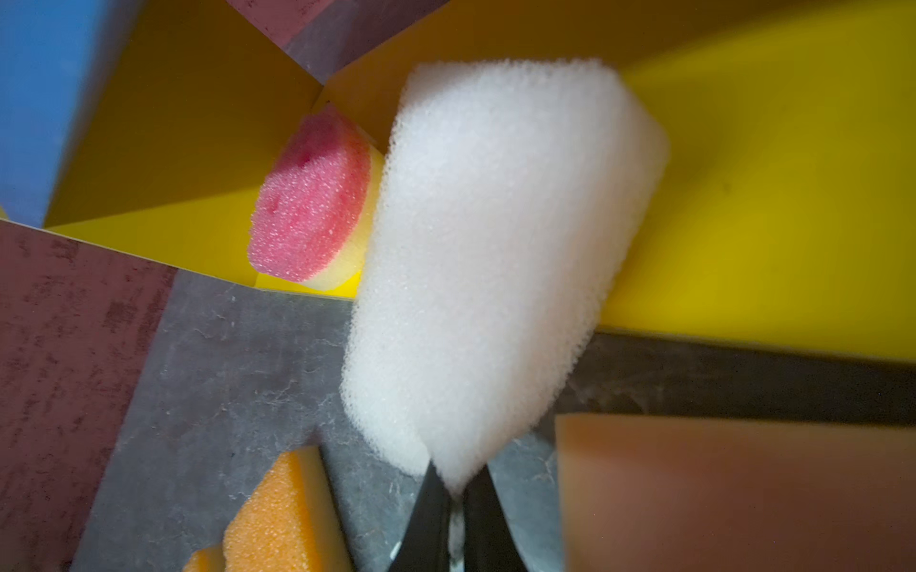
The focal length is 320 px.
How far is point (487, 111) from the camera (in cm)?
7.6
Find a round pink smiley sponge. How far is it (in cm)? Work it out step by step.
Location: (319, 189)
Edge pixels: (295, 282), (341, 115)
Size in pixels = √((341 − 295)² + (282 − 115)²) = 173 px
Actual size ≈ 9.4 cm
Distance from the camera = focal length × actual size / size in pixels = 320 × 9.4 / 173 = 17.4 cm
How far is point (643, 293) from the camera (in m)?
0.104
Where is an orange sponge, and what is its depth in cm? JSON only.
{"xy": [284, 535], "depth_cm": 15.9}
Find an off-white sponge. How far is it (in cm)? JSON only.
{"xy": [529, 151], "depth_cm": 7.3}
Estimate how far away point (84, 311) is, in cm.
44.8
